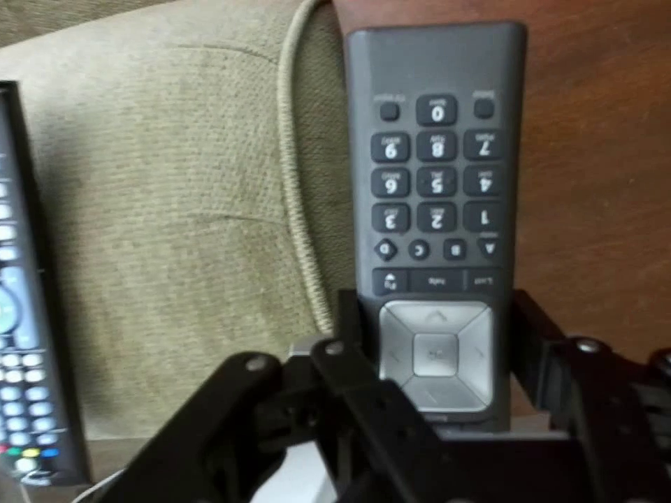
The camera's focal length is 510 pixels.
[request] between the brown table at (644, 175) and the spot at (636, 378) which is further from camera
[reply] Probably the brown table at (644, 175).
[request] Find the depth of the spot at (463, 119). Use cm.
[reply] 14.2 cm or so.
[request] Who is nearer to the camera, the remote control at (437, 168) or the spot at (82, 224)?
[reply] The remote control at (437, 168) is closer to the camera.
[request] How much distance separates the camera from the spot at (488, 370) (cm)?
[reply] The spot at (488, 370) sits about 15.1 cm away.
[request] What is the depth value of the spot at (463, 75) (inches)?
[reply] Estimated at 5.6 in.
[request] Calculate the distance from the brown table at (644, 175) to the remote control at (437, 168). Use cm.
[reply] It's about 23.6 cm.
